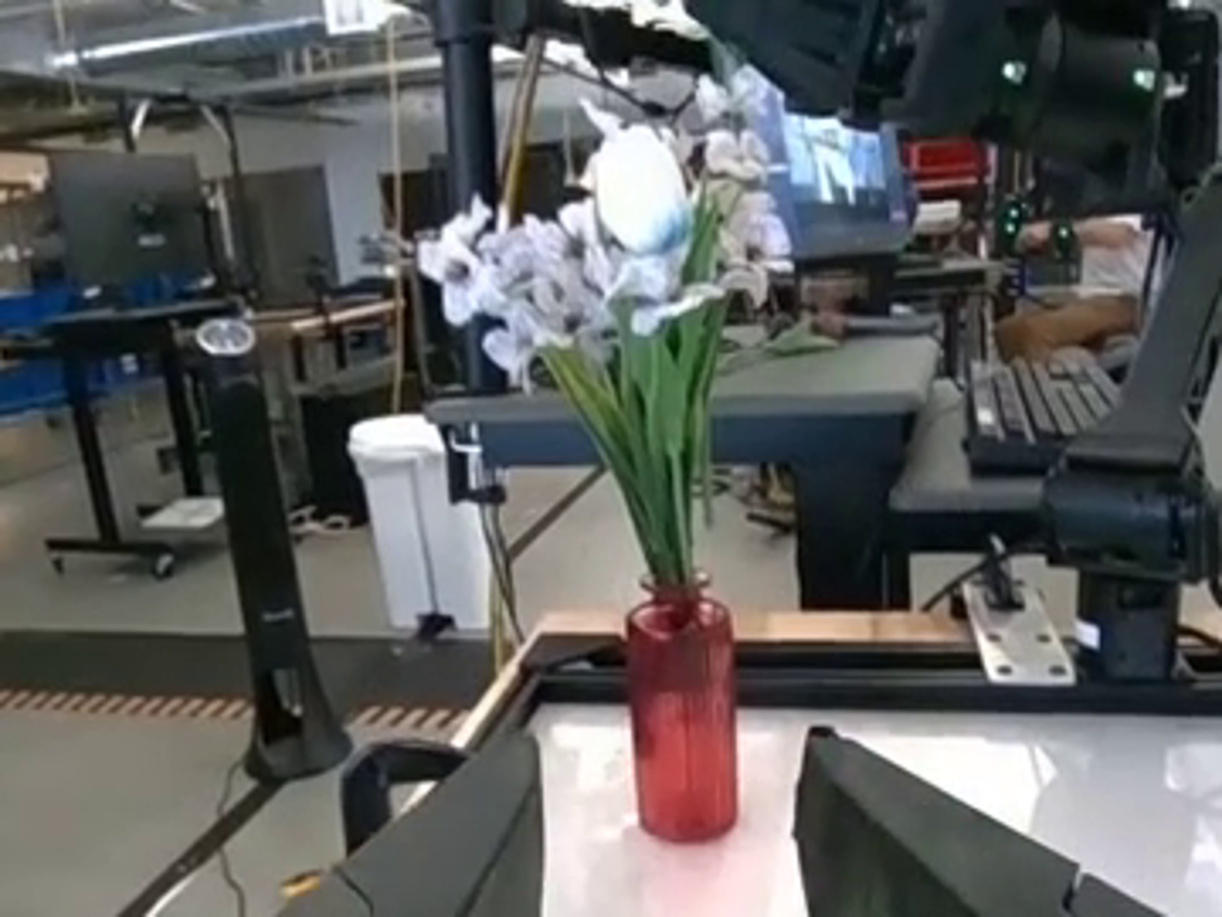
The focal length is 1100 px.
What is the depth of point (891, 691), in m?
0.67
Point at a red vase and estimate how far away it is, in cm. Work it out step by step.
Location: (680, 633)
Endpoints: (680, 589), (680, 840)
Apparent size = 840 - 589 = 251 px
Physical size ~ 12.6 cm
Distance = focal length * physical size / apparent size = 1100 * 12.6 / 251 = 55.2 cm
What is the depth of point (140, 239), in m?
3.77
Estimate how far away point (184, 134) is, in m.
5.39
